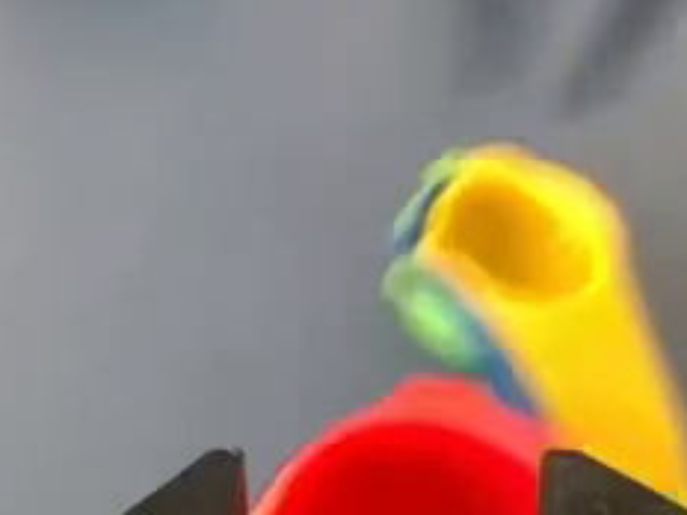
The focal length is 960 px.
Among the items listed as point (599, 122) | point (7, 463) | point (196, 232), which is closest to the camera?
point (7, 463)

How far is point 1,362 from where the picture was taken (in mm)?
306

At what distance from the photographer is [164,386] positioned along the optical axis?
11.79 inches

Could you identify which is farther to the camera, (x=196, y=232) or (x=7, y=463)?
(x=196, y=232)

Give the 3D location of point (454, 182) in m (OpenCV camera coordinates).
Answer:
(0.034, -0.023, 0.299)

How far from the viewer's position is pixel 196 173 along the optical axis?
37.6 centimetres

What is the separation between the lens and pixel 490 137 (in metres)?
0.392

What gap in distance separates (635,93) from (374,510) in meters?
0.258

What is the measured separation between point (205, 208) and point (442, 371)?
4.54 inches

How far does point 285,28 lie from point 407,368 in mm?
210

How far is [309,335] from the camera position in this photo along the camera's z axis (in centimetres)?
31.5

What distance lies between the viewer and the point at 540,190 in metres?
0.294

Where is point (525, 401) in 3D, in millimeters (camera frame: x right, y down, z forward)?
(49, 40, 262)

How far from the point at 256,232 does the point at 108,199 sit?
0.060 meters

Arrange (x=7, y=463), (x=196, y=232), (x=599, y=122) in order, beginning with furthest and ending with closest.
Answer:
(x=599, y=122), (x=196, y=232), (x=7, y=463)

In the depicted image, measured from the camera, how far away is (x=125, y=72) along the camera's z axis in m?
0.426

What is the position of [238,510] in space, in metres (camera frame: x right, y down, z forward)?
(-0.010, 0.025, 0.091)

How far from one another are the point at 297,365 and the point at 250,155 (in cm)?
11.1

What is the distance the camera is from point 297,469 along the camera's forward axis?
211 millimetres

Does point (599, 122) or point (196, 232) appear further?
point (599, 122)

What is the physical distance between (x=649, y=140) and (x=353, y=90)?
123 millimetres

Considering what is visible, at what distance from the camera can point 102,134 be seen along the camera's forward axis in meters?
0.394
